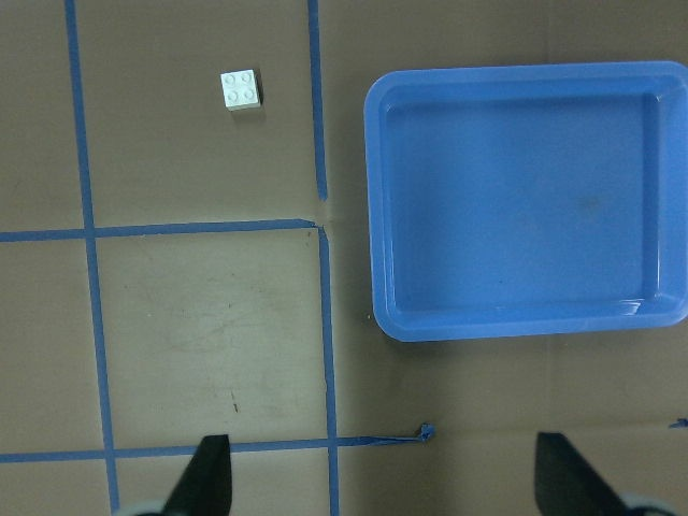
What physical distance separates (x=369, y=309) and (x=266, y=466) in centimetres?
20.6

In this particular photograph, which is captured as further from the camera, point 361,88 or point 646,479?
point 646,479

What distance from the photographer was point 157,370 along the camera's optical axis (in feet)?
1.74

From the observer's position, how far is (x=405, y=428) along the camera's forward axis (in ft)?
1.79

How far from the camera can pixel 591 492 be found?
11.2 centimetres

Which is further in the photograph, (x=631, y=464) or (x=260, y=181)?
(x=631, y=464)

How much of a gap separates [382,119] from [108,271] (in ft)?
1.06

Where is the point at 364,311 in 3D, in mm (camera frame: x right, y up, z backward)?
(19, -54, -531)

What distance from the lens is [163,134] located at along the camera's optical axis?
1.667 ft

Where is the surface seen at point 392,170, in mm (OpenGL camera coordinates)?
(48, 93, -515)

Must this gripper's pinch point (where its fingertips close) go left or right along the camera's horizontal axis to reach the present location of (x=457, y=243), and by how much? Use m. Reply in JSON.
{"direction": "right", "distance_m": 0.104}

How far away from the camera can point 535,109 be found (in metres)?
0.51

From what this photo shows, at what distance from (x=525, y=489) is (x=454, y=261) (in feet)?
0.89

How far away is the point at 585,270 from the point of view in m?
0.53

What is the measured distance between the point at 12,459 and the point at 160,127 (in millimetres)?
392

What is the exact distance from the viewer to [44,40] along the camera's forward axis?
0.50 m

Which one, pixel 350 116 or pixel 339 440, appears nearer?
pixel 350 116

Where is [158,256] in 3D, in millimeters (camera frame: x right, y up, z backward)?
(-196, 4, -520)

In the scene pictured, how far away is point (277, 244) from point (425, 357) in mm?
199

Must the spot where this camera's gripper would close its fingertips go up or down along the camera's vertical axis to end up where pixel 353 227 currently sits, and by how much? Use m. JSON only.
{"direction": "up", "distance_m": 0.092}

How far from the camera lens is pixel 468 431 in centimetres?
54.8

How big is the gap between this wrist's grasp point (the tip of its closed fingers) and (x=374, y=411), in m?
0.40

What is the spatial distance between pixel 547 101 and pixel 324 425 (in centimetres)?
41.4

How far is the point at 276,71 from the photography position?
1.656 feet

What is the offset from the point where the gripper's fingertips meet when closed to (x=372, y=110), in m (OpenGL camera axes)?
(0.012, 0.202, -0.319)
